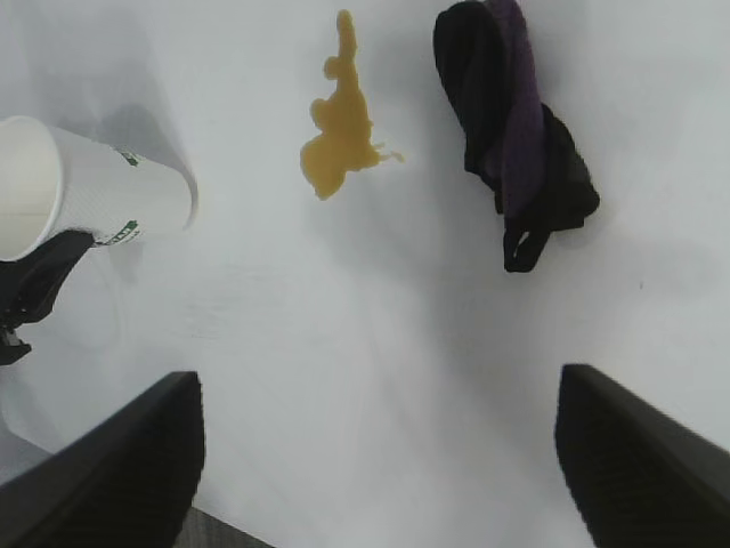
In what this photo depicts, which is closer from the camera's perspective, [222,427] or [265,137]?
[265,137]

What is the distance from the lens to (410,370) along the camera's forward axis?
0.340m

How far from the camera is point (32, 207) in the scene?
377 mm

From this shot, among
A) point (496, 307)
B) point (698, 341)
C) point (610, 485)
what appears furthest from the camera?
point (496, 307)

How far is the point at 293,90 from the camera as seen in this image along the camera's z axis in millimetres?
368

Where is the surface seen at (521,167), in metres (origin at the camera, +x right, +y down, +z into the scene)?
(0.066, -0.040, 0.252)

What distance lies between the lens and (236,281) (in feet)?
1.379

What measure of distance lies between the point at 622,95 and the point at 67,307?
51.8cm

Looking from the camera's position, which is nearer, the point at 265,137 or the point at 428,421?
the point at 428,421

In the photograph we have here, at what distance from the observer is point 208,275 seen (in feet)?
1.439

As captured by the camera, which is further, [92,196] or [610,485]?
[92,196]

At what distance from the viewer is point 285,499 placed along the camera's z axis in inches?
16.31

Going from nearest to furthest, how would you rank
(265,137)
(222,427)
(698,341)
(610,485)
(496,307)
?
(610,485)
(698,341)
(496,307)
(265,137)
(222,427)

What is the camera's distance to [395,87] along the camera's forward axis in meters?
0.325

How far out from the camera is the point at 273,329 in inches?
15.89

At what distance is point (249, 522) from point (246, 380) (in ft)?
0.361

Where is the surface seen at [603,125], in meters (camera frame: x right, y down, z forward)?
(0.105, -0.061, 0.263)

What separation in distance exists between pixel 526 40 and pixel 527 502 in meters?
0.228

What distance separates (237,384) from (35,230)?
0.553ft

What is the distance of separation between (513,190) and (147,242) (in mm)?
330

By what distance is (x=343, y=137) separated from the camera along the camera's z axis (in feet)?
1.147

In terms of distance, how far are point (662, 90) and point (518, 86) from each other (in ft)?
0.194

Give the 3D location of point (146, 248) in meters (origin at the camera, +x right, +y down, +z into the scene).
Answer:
(-0.182, -0.011, 0.481)
